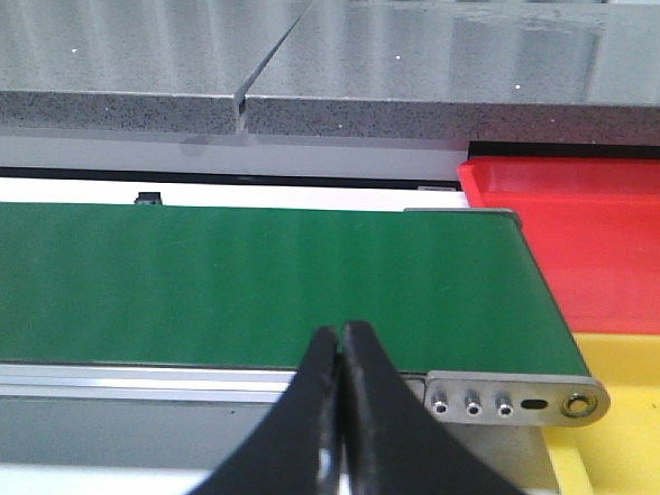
Q1. Which direction, right or left, gets the yellow tray located at 640,451 over to the green conveyor belt located at 86,283?
A: left
B: right
A1. A

Q2. To get the green conveyor belt located at 86,283 onto the yellow tray located at 640,451, is the required image direction down or up?
A: down
B: up
A2. A

